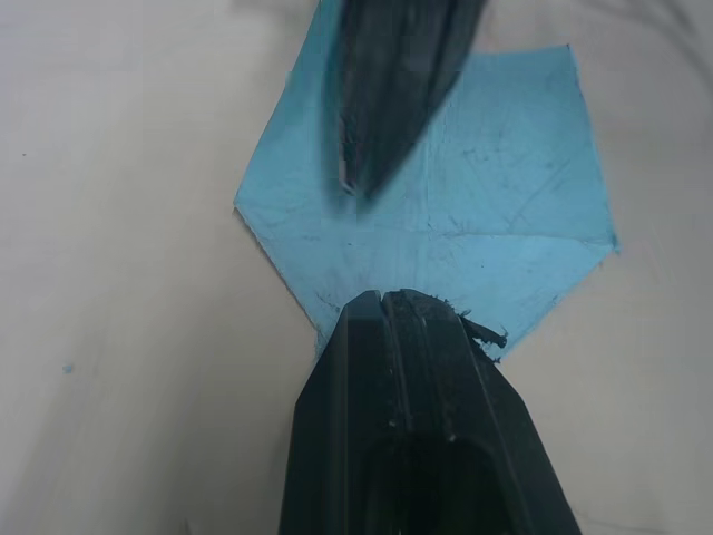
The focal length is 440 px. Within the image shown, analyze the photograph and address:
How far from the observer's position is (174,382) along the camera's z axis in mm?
95

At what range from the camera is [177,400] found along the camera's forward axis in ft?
0.305

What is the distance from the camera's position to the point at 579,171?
11.6 centimetres

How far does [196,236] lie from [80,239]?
0.029 m

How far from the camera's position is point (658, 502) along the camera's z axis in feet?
0.282

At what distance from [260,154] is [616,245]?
9.6cm

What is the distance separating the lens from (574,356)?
0.100m

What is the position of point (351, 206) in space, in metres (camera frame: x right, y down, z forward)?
(-0.001, -0.015, 0.110)

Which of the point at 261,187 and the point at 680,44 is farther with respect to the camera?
the point at 680,44

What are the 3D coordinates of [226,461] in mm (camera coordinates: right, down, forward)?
(-26, 39, 88)

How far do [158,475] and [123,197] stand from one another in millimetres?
70

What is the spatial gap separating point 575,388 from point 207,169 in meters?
0.107

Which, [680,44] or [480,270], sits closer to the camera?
[480,270]

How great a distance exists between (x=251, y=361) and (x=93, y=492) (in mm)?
39

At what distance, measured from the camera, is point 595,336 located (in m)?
0.102

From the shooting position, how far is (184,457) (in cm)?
8.8

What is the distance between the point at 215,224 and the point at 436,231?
56mm

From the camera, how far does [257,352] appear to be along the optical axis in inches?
3.88

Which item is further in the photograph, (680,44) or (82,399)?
(680,44)

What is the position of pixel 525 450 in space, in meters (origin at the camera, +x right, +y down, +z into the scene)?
(0.023, 0.025, 0.058)

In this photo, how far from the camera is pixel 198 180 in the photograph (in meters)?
0.119
